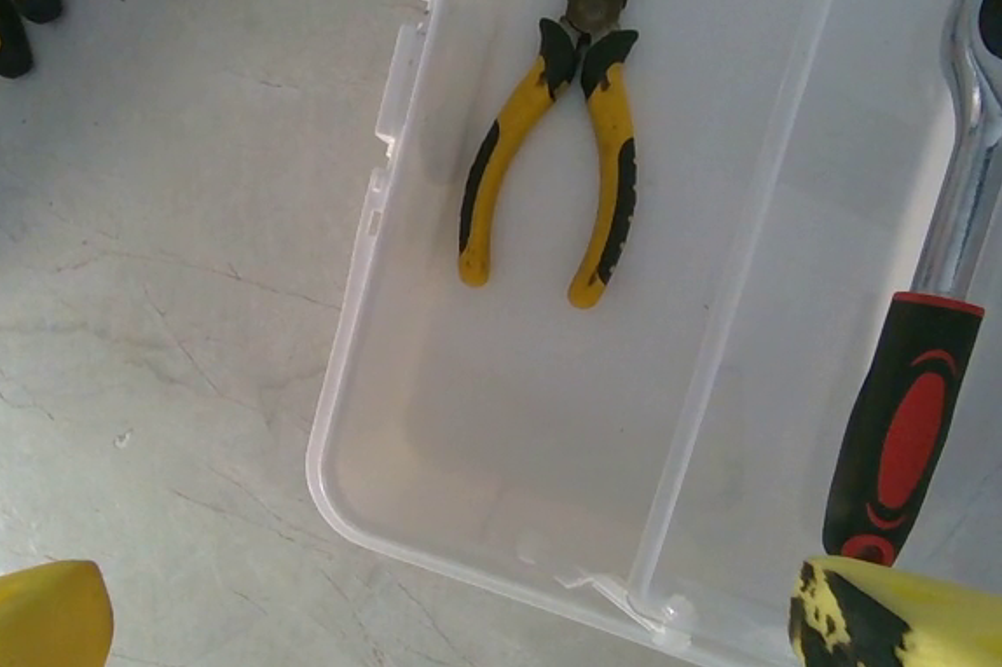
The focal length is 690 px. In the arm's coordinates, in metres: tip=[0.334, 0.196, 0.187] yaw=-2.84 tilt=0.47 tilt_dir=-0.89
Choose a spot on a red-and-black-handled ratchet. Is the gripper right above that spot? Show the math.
Red-and-black-handled ratchet: at (912, 423)
Going straight down, the gripper lands at: (528, 420)
Offset right in the picture ≈ 0.091 m
Offset up in the picture ≈ 0.014 m
Picture right, in the arm's axes = (cos(yaw), sin(yaw)) = (cos(-2.84), sin(-2.84)) = (-0.955, -0.297)
Picture up, in the arm's axes = (-sin(yaw), cos(yaw)) = (0.297, -0.955)
Move = offset right × picture right + offset up × picture up = 0.091 × (-0.955, -0.297) + 0.014 × (0.297, -0.955) = (-0.083, -0.040) m
New position = tip + move = (0.334, 0.196) + (-0.083, -0.040) = (0.251, 0.156) m
Distance to move = √((-0.083)² + (-0.040)²) = 0.092 m
Lined up (within 0.02 m)? 0.092 ≥ 0.02, so no
